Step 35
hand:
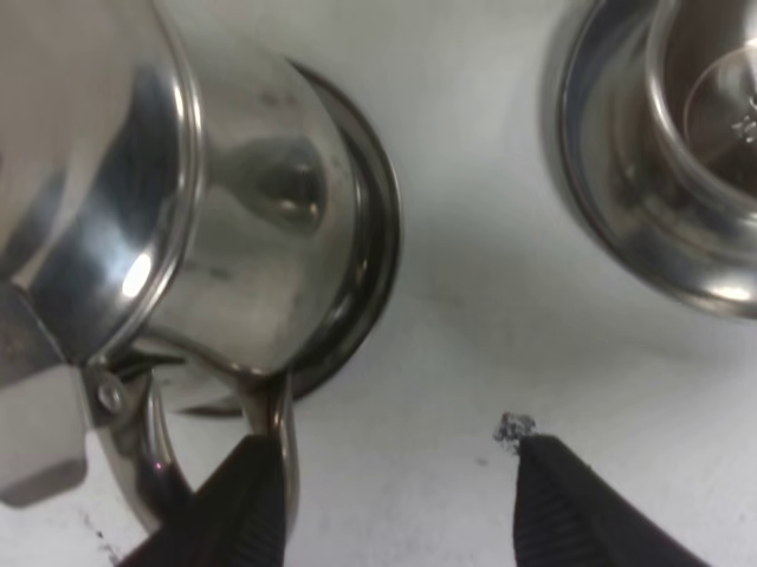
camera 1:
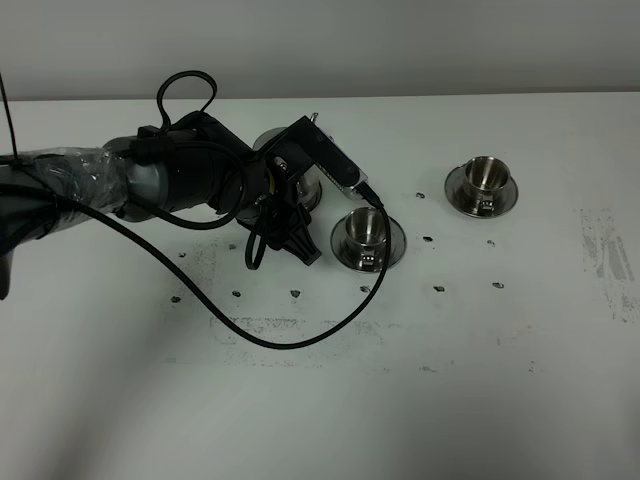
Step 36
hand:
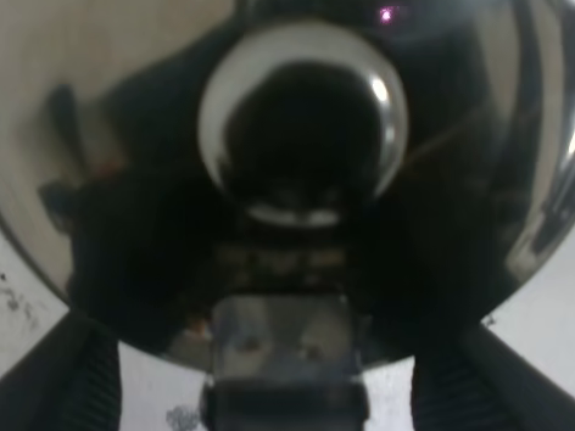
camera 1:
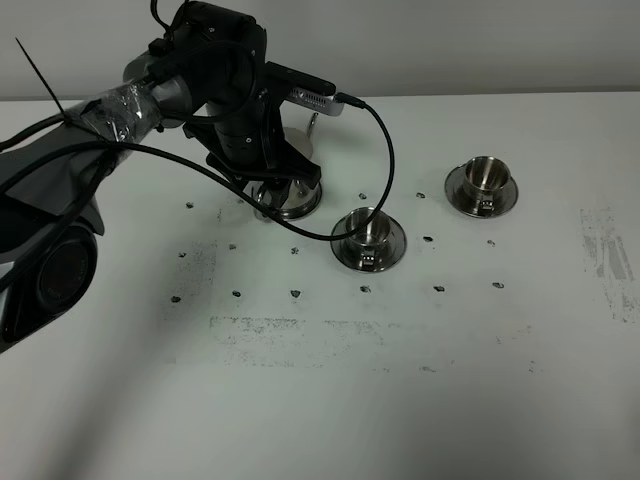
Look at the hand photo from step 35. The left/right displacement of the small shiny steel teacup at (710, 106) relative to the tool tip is 7 centimetres to the right.
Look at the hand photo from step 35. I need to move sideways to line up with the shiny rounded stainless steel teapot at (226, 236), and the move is 3 centimetres to the left.
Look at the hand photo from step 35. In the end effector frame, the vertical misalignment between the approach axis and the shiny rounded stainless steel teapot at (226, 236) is 4 centimetres up.
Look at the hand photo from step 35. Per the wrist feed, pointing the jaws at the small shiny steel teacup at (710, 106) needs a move up.
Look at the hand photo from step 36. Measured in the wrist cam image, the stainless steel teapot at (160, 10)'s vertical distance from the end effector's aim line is 6 centimetres up.
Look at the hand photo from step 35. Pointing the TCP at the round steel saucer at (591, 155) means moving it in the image up.
